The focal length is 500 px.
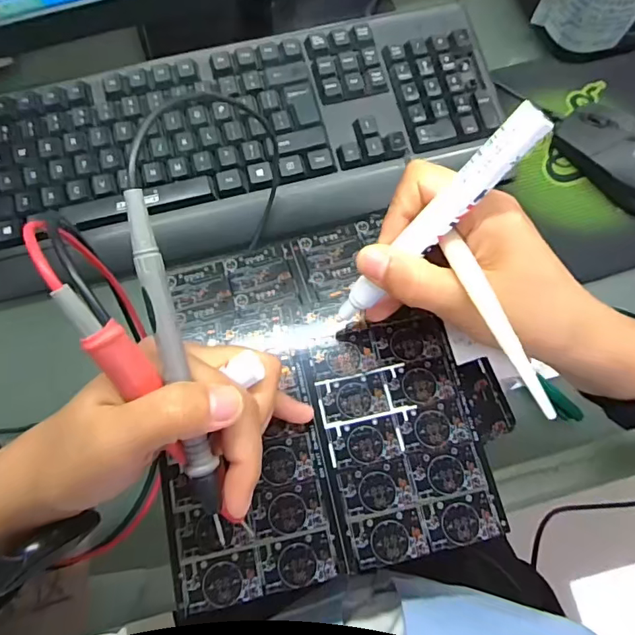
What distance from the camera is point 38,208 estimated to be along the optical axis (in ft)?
1.211

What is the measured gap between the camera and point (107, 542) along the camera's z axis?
333 millimetres

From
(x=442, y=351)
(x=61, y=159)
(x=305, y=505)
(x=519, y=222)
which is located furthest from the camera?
(x=61, y=159)

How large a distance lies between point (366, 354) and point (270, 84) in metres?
0.244

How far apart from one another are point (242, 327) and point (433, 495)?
0.448 feet

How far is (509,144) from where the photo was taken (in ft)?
0.636

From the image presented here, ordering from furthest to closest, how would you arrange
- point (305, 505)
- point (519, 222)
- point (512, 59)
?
point (512, 59), point (305, 505), point (519, 222)

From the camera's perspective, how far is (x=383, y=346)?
0.283 m

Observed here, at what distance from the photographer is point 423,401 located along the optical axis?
0.272 m

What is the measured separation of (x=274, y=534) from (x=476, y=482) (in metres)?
0.107

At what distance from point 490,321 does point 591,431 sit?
22.7 cm

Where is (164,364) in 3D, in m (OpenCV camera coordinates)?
(-0.060, 0.018, 0.193)

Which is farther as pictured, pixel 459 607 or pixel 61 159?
pixel 61 159

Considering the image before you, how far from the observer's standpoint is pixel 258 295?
29.4 cm

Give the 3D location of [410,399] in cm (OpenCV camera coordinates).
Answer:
(5.1, 4.5, 27.3)

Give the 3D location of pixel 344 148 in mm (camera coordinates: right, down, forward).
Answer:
(21, -133, 392)

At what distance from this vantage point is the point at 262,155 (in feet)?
1.266

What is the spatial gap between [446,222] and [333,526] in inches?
6.21

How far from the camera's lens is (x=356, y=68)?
403mm

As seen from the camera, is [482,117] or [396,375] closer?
[396,375]

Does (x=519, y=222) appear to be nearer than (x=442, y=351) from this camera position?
Yes

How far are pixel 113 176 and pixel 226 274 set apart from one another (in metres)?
0.152

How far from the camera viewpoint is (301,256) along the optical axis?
30.3 centimetres
